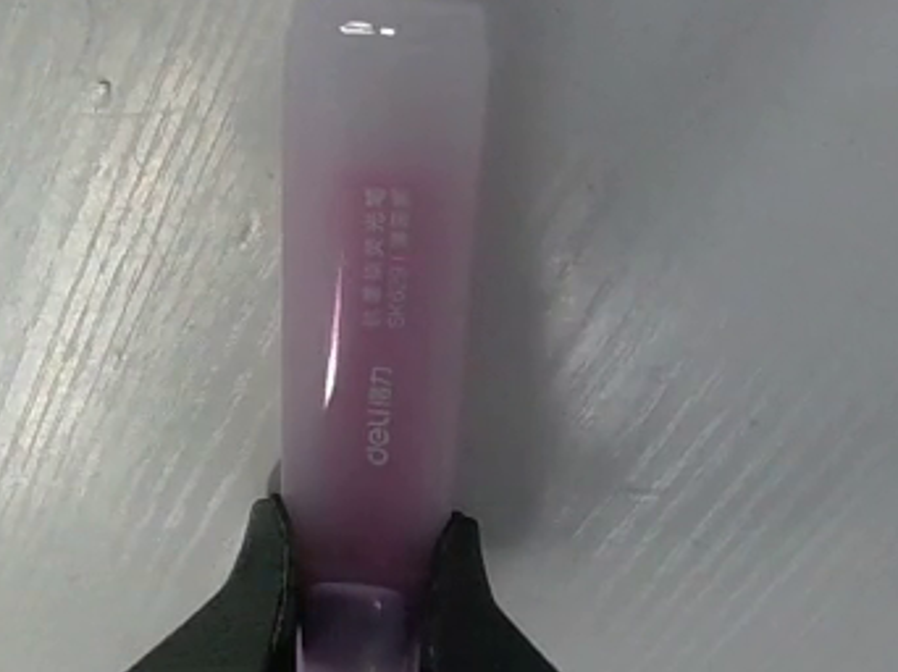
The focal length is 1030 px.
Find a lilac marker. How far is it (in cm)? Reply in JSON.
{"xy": [387, 72], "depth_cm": 11.3}
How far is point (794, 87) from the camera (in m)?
0.124
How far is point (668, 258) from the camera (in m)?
0.134
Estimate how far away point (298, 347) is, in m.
0.127
